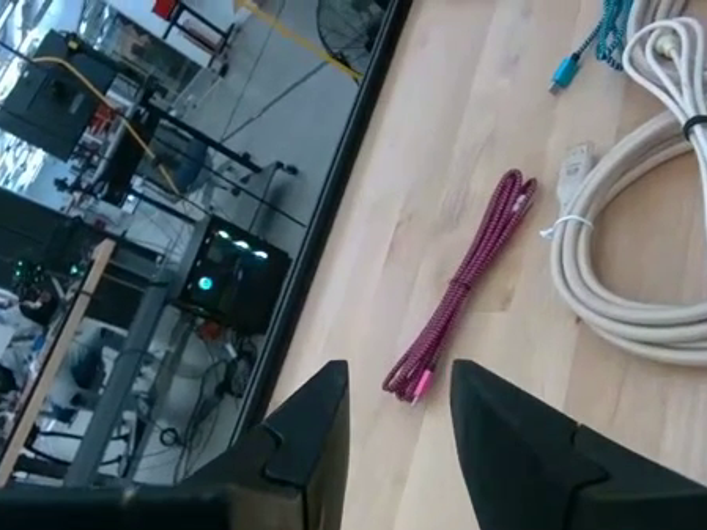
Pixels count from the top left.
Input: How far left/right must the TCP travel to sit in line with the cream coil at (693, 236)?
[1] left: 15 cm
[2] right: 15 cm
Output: [2] right: 15 cm
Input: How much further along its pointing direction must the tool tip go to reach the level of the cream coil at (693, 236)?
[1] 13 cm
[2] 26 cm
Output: [1] 13 cm
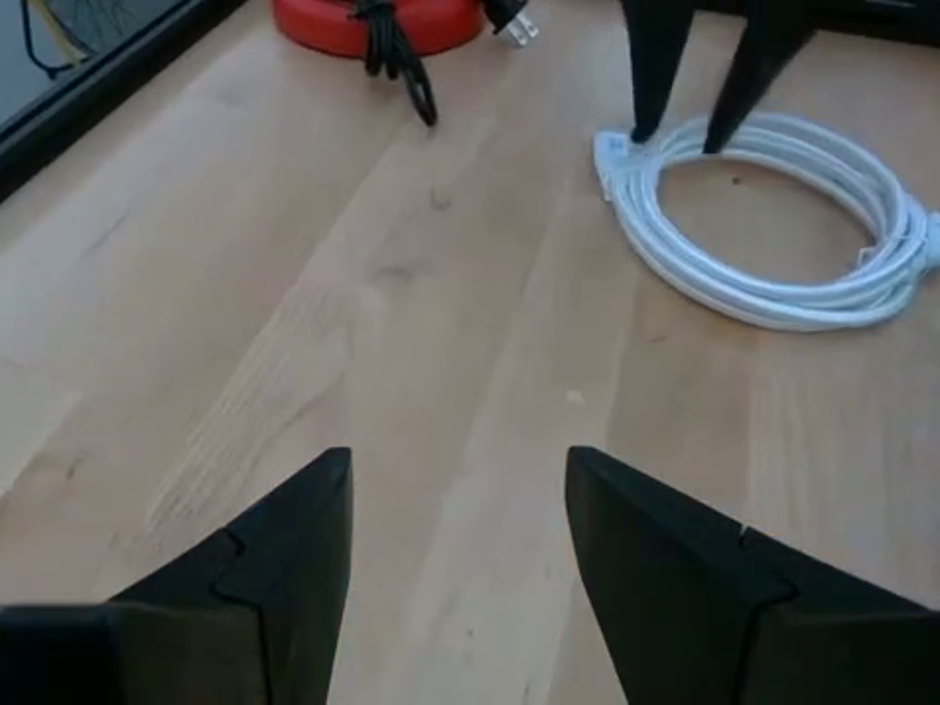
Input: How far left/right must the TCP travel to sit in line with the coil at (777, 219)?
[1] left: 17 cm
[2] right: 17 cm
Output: [2] right: 17 cm
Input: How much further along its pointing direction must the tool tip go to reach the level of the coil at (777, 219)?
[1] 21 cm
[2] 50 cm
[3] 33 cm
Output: [1] 21 cm
